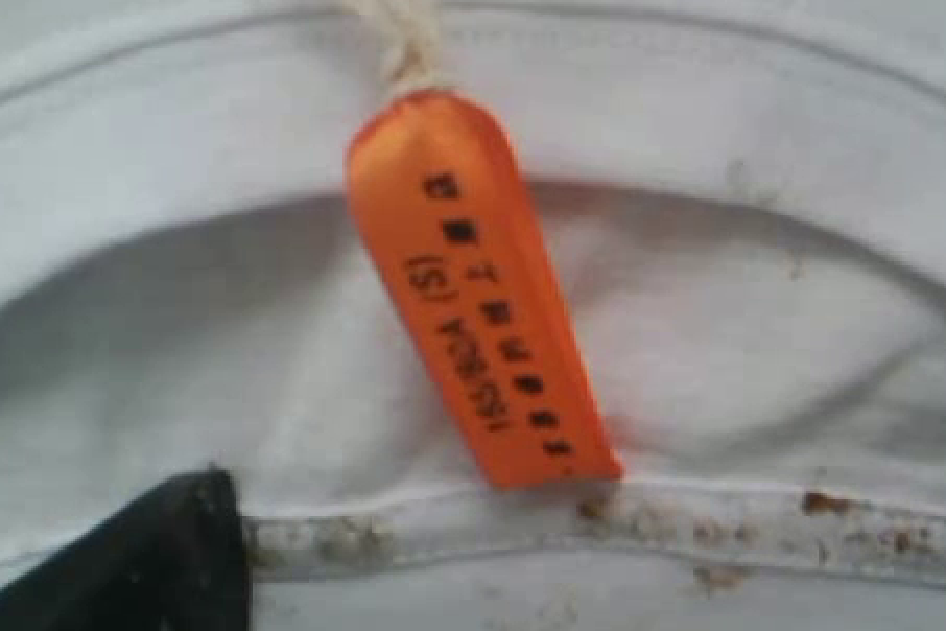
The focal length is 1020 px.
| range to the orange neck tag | 10 centimetres. |
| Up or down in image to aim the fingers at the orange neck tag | Up. |
